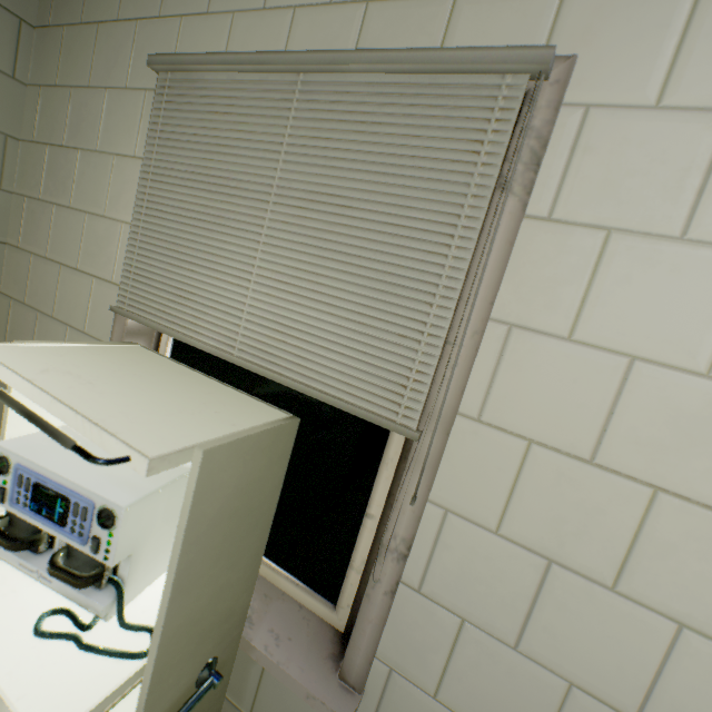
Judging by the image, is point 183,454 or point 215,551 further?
point 215,551

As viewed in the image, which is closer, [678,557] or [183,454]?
[183,454]

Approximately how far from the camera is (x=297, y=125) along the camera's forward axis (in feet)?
3.41

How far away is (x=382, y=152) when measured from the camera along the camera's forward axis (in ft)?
3.07

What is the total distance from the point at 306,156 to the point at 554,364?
2.86 ft

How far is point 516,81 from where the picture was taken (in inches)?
31.6

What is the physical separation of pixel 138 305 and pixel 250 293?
0.53 metres

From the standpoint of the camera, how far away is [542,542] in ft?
2.75

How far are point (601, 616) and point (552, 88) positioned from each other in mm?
1182

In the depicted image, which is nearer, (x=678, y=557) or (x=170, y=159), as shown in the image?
(x=678, y=557)

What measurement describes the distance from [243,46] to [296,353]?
103 centimetres

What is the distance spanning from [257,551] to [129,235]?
122cm

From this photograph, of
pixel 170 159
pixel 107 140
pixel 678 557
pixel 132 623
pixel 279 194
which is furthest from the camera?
pixel 107 140

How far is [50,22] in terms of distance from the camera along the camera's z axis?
160cm

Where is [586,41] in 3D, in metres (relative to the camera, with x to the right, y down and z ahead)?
(0.51, -0.69, 0.78)

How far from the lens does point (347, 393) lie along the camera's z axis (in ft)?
3.26

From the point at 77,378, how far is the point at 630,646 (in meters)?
1.29

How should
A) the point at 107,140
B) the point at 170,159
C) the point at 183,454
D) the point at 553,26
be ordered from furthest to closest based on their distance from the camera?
1. the point at 107,140
2. the point at 170,159
3. the point at 553,26
4. the point at 183,454

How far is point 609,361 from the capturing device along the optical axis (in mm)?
778

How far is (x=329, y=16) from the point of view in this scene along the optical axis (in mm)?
1034

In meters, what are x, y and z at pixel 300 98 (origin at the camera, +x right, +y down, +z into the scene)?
(-0.16, -0.75, 1.03)

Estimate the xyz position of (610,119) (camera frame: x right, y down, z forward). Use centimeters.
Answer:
(55, -51, 77)

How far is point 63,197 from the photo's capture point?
5.21 feet
